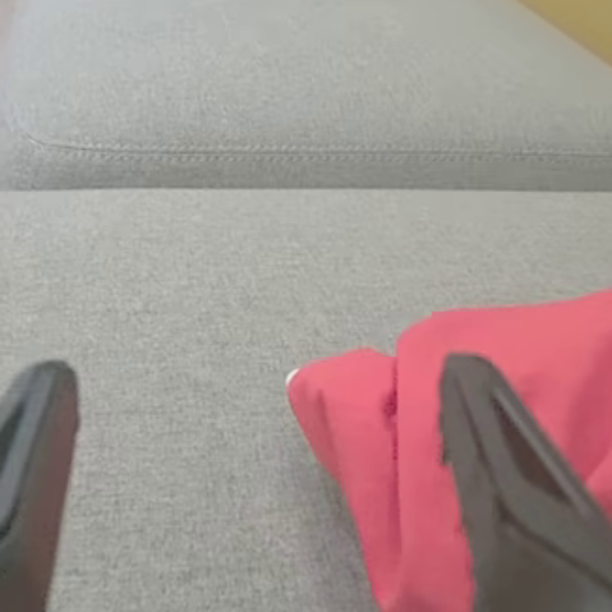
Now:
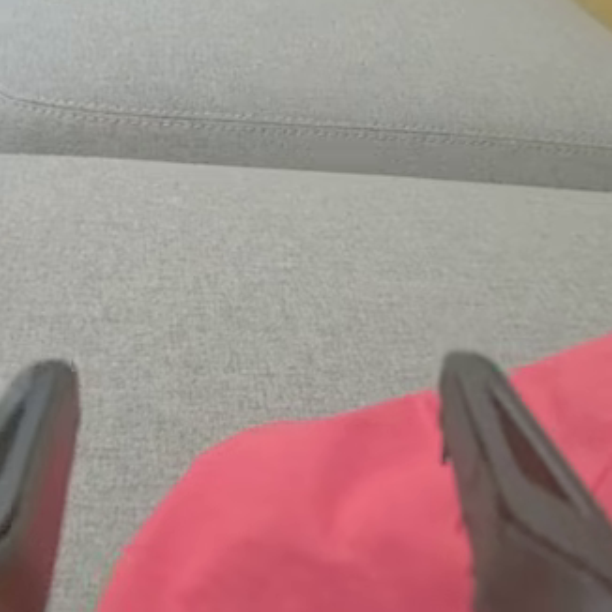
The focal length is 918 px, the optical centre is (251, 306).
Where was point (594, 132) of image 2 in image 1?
[573, 141]
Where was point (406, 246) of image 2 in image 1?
[398, 243]
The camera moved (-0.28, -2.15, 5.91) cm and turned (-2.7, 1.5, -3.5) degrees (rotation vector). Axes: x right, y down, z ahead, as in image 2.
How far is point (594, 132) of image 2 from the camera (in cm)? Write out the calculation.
Same point in image 1: (573, 141)
Lens distortion: small
Corrected for the turn = (573, 141) rotated by (2.7, -1.5, 3.5) degrees = (560, 117)
Shift in x = 560 - 594 = -34 px
Pixels from centre = 560 - 251 = 309 px
Depth = (focal length × move right - pixels from centre × move ahead) / shift = (918 × (-0.28) - 309 × 5.91) / (-34) = (-257.04 - 1826.19) / (-34) = -2083.23 / (-34) = 61.3 cm
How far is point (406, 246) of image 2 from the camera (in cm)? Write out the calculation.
Same point in image 1: (398, 243)
Lens distortion: small
Corrected for the turn = (398, 243) rotated by (2.7, -1.5, 3.5) degrees = (379, 208)
Shift in y = 208 - 246 = -38 px
Pixels from centre = 208 - 306 = -98 px
Depth = (focal length × move down - pixels from centre × move ahead) / shift = (918 × (-2.15) - (-98) × 5.91) / (-38) = (-1973.7 - (-579.18)) / (-38) = -1394.52 / (-38) = 36.7 cm
